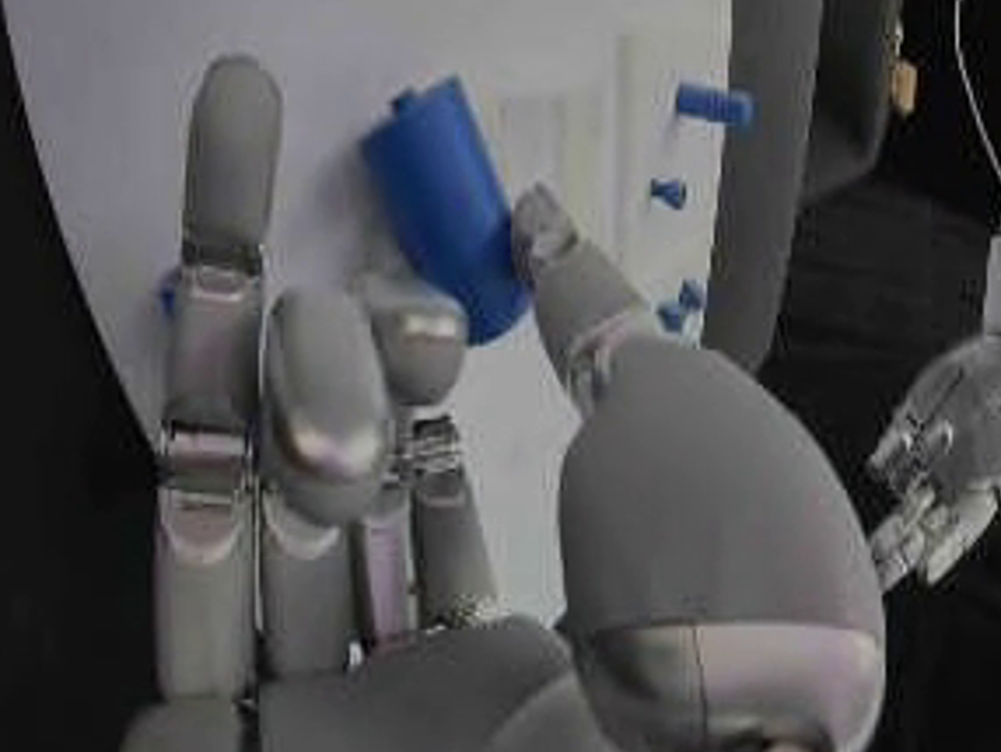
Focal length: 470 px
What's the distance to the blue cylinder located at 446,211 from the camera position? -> About 12.3 cm.
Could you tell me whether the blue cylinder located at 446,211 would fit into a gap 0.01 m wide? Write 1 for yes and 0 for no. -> 0
